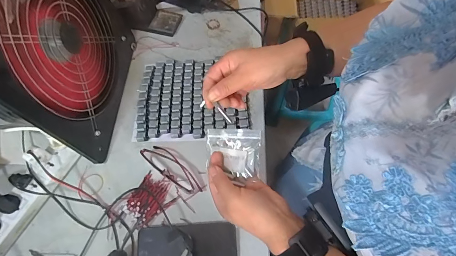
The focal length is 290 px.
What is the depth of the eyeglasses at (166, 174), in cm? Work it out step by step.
Endpoints: (148, 149), (199, 191)
Physical size: about 12.7 cm
Size in the image = sqrt((199 - 148)^2 + (191 - 149)^2) = 66 px
Depth = focal length * physical size / size in the image = 290 * 12.7 / 66 = 55.8 cm
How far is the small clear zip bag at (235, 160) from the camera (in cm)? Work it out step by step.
Endpoints: (234, 128), (234, 183)
Physical size: about 7.4 cm
Size in the image = 183 - 128 = 55 px
Depth = focal length * physical size / size in the image = 290 * 7.4 / 55 = 39.0 cm
